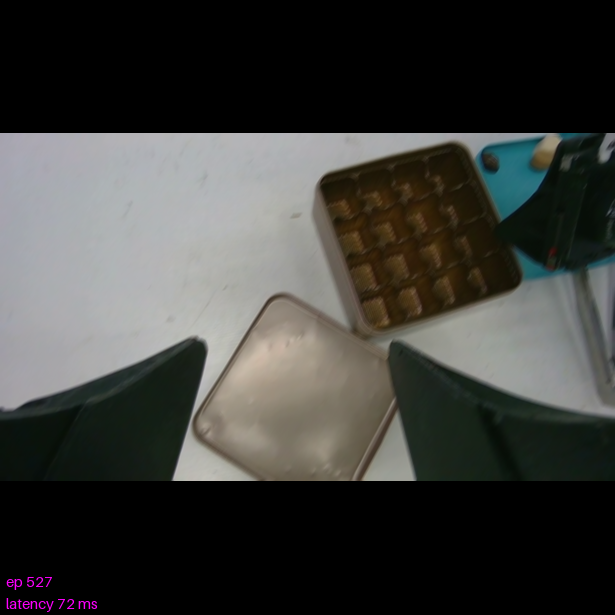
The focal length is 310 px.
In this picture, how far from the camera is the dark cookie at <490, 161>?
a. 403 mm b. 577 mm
a
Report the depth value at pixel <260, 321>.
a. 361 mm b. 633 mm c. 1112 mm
a
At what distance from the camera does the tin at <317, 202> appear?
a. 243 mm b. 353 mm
b
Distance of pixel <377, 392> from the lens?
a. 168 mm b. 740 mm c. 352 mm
c
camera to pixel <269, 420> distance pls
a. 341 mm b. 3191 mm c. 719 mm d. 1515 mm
a
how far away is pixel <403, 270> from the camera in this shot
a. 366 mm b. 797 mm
a
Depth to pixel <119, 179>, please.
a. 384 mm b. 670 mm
a
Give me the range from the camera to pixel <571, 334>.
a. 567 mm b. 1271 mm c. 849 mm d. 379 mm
d
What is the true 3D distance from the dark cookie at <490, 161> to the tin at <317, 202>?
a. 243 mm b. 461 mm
a
